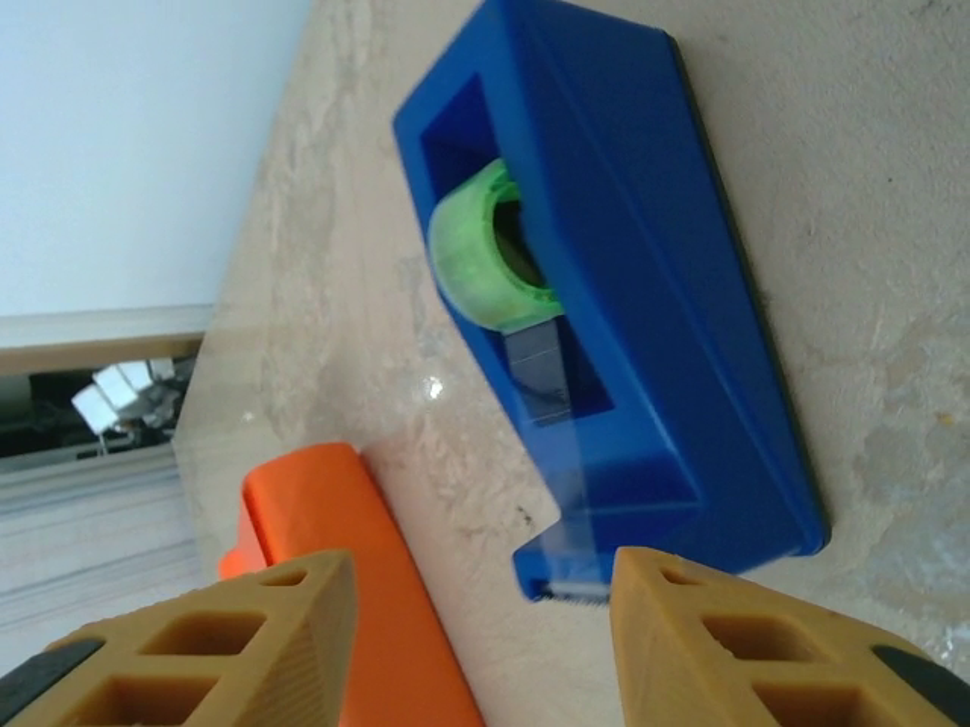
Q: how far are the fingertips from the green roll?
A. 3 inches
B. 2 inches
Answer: A
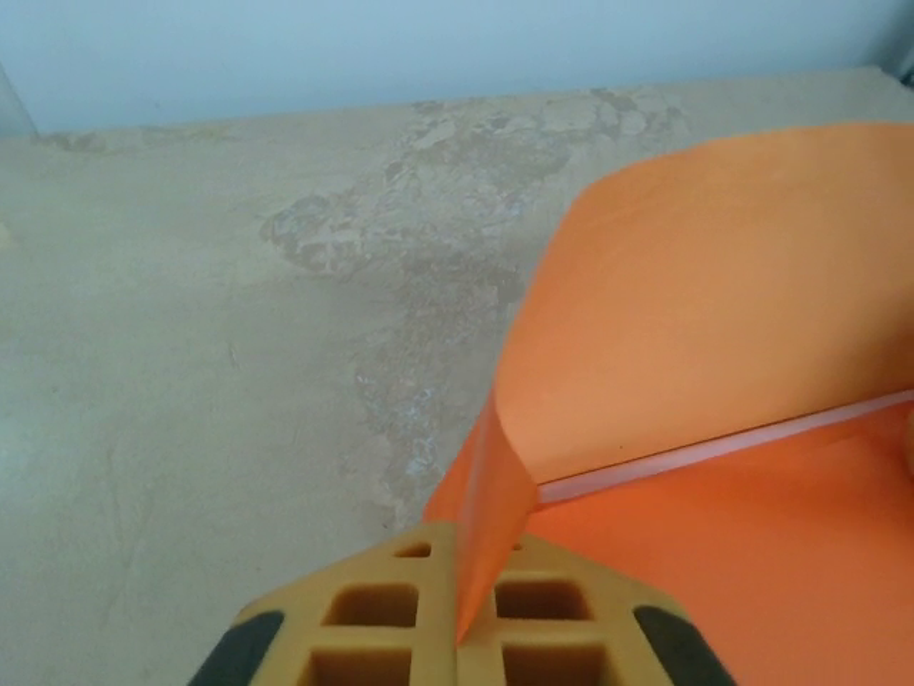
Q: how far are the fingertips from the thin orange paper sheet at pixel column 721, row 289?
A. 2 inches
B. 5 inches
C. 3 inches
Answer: C
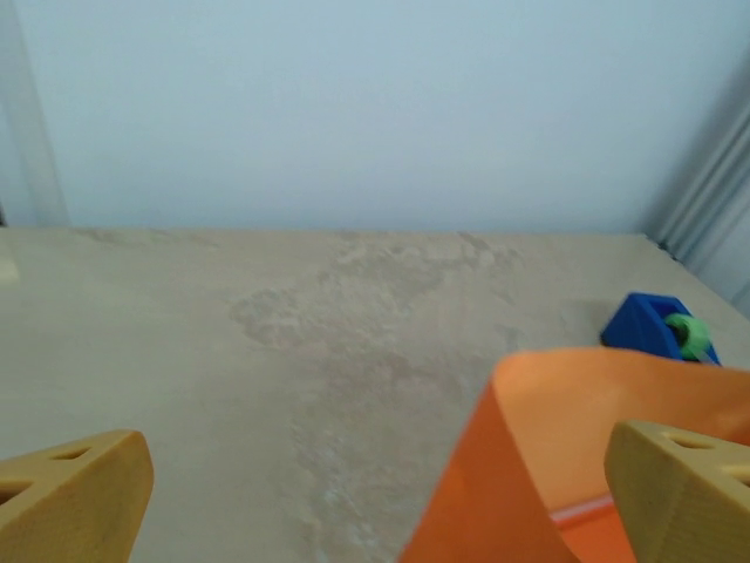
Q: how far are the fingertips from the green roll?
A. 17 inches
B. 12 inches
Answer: A
